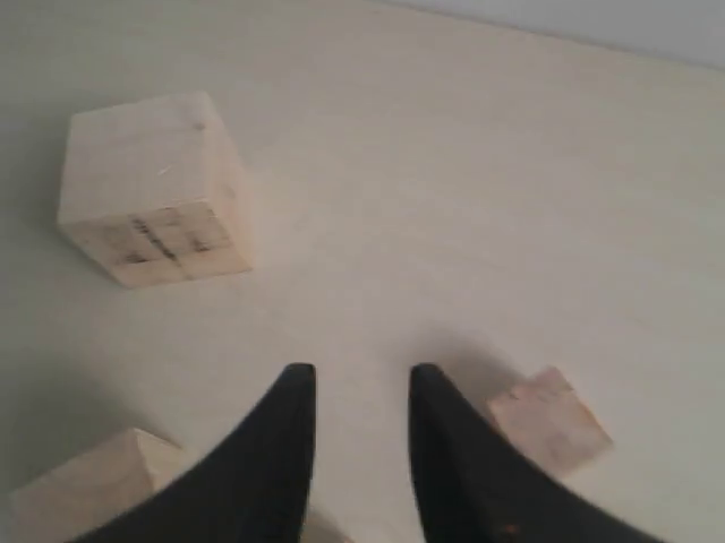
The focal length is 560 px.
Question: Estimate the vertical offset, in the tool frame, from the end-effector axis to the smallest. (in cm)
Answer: down by 8.5

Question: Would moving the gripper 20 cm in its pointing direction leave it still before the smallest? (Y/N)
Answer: N.

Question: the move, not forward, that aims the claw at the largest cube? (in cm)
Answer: left by 10.4 and up by 0.1

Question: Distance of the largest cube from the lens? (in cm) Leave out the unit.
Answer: 28.9

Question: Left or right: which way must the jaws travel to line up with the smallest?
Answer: right

